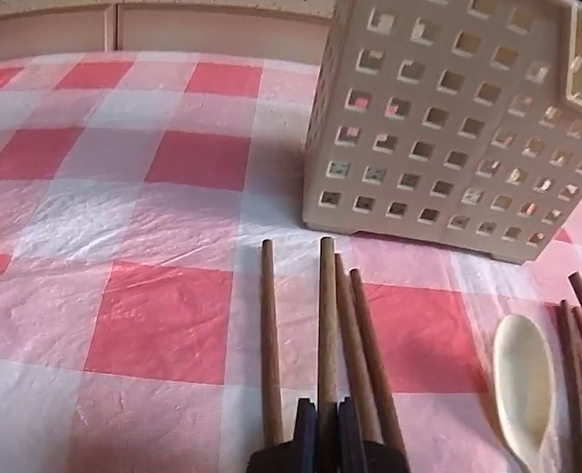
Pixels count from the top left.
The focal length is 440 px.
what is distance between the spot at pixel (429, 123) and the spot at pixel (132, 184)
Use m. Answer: 0.156 metres
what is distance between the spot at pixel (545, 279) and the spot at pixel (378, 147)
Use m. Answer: 0.135 metres
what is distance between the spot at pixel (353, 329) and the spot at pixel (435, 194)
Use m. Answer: 0.077 metres
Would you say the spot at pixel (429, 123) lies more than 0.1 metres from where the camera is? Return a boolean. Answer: True
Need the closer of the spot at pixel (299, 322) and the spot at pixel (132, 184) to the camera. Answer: The spot at pixel (299, 322)
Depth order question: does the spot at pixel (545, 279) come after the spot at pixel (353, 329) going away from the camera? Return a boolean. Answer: True
